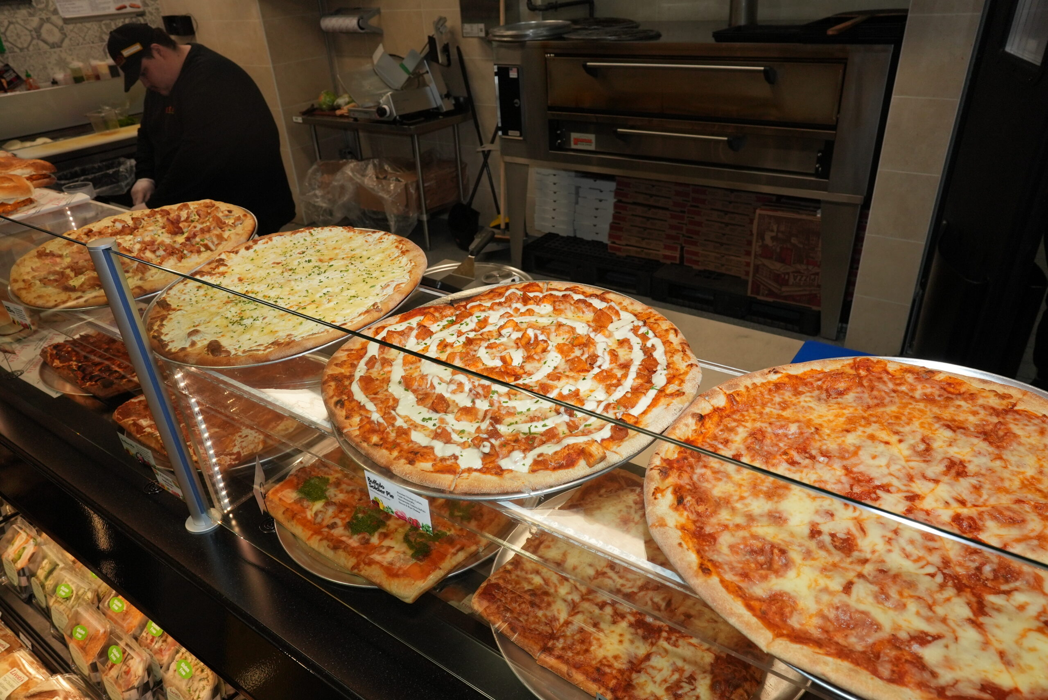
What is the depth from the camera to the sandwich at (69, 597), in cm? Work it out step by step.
Edges: (53, 622), (95, 586)
Actual span across the view: about 11.2 cm
Span in the image = sqrt((95 - 53)^2 + (622 - 586)^2) = 55 px
Focal length: about 700 px
Depth = focal length * actual span / span in the image = 700 * 11.2 / 55 = 142.5 cm
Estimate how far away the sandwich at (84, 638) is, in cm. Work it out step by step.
Edges: (94, 606), (81, 672)
Actual span across the view: about 12.8 cm
Span in the image = sqrt((94 - 81)^2 + (672 - 606)^2) = 67 px
Depth = focal length * actual span / span in the image = 700 * 12.8 / 67 = 133.7 cm
